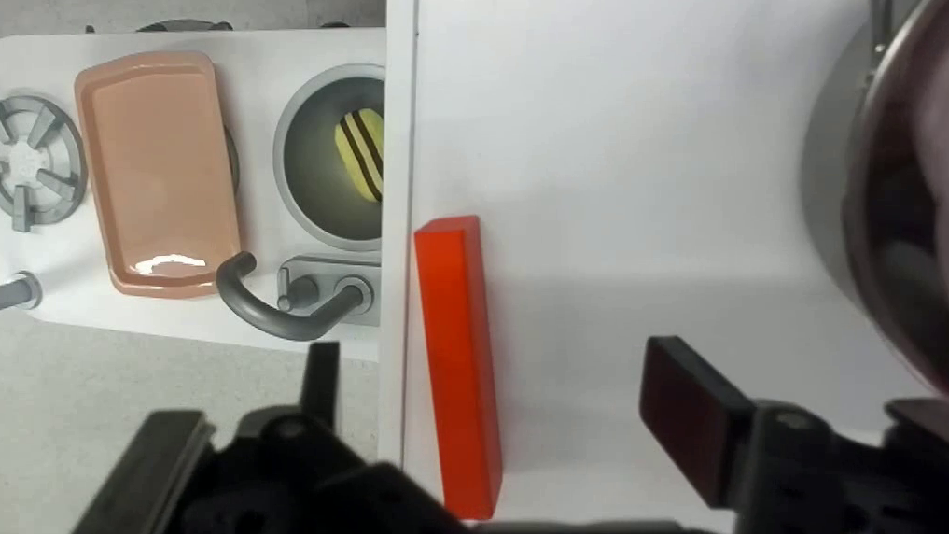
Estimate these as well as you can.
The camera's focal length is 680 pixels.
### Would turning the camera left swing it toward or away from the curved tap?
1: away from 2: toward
2

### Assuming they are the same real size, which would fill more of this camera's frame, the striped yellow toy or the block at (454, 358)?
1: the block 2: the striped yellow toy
1

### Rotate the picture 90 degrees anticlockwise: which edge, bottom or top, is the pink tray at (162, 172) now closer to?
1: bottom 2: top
1

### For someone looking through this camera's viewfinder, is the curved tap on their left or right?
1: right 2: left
2

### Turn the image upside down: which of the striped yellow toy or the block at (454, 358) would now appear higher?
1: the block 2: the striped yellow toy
1

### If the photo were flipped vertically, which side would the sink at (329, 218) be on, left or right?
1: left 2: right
1

